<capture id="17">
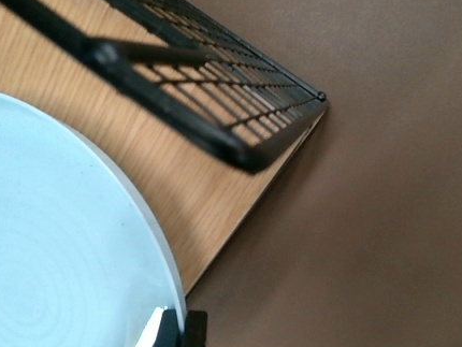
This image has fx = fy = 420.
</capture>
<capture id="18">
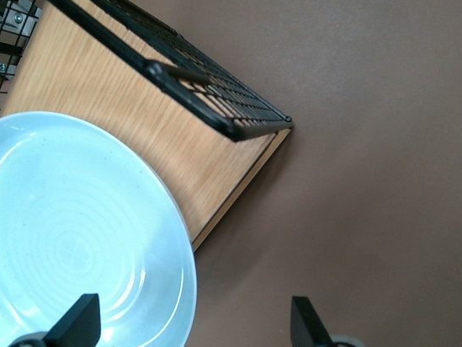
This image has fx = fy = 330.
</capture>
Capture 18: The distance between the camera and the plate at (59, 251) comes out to 0.213 m.
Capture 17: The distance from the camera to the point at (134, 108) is 0.159 m.
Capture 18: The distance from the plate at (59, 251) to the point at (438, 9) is 0.351 m.
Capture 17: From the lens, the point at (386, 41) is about 0.278 m away.
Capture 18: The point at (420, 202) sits 0.307 m from the camera.
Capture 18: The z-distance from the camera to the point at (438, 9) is 0.279 m.
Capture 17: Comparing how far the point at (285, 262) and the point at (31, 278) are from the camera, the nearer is the point at (31, 278).
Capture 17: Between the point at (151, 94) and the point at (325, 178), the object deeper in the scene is the point at (325, 178).
